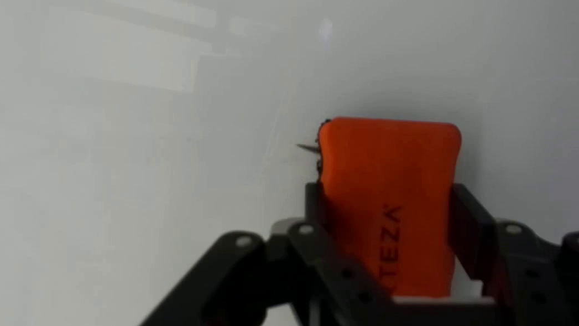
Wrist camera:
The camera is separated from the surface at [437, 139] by 15.4cm.
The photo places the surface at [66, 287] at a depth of 15.9cm.
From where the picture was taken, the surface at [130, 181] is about 16.0cm away.
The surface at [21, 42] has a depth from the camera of 14.9cm.
